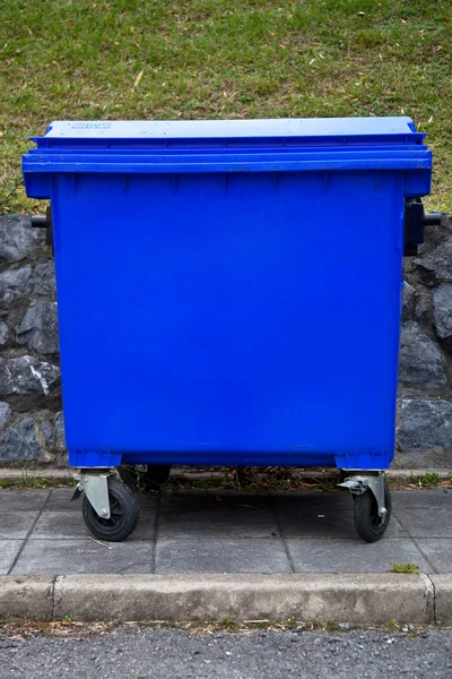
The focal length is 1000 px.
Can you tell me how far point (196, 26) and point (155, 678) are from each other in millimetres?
6236

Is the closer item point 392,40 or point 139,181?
point 139,181

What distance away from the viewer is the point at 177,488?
511 centimetres

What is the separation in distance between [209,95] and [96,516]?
409 cm

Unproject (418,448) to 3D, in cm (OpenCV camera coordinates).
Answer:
(102, 58, 527)

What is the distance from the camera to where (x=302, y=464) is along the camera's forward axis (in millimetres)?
4215

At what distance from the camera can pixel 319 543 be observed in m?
4.25

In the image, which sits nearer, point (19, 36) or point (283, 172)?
point (283, 172)

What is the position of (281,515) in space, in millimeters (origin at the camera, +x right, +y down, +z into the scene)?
(261, 819, 4656)

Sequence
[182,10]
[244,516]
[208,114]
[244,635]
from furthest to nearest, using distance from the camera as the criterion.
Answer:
[182,10], [208,114], [244,516], [244,635]

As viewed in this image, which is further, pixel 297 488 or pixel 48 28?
pixel 48 28

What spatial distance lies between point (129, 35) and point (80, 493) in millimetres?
4882

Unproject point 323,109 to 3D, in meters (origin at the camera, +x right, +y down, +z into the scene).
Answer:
(0.70, -1.64, 7.14)

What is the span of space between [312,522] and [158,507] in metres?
0.74

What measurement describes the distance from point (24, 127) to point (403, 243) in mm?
3934

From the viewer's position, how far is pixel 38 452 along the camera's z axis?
17.3ft

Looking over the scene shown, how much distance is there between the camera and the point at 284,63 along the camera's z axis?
7.74m

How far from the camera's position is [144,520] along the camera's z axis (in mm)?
4570

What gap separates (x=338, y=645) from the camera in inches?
138

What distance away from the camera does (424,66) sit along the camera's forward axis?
25.4 feet

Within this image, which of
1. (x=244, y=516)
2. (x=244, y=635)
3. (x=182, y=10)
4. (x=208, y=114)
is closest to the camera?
(x=244, y=635)

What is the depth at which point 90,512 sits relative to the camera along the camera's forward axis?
13.9 feet

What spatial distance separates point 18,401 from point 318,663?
2540 mm
